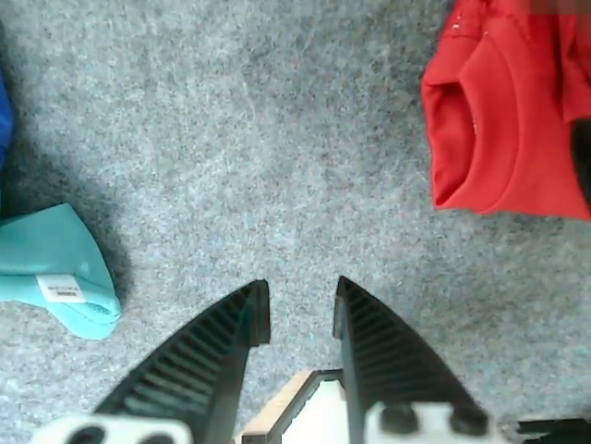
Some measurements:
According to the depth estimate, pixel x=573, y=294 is 20.6 cm from the camera.
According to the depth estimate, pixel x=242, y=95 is 16.0 cm from the camera.
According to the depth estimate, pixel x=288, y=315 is 20.2 cm from the camera.
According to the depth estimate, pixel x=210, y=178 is 17.3 cm from the camera.
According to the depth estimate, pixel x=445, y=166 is 16.6 cm from the camera.
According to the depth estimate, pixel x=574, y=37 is 13.7 cm from the camera.
